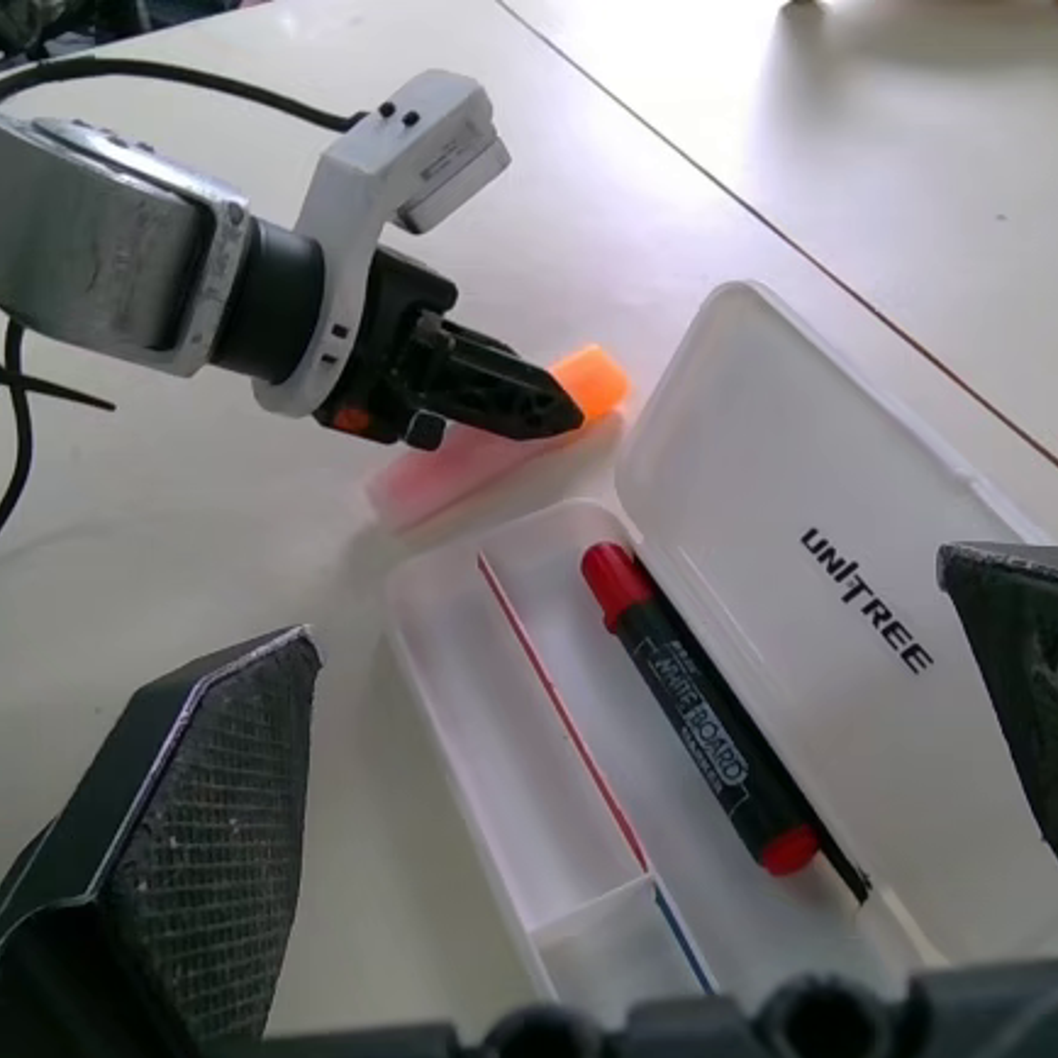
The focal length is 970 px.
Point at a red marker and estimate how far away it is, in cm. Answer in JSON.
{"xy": [739, 766], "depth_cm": 26.8}
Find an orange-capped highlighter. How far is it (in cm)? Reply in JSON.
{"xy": [420, 486], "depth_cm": 36.4}
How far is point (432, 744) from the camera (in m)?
0.296
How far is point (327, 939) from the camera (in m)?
0.258
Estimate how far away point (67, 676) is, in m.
0.317
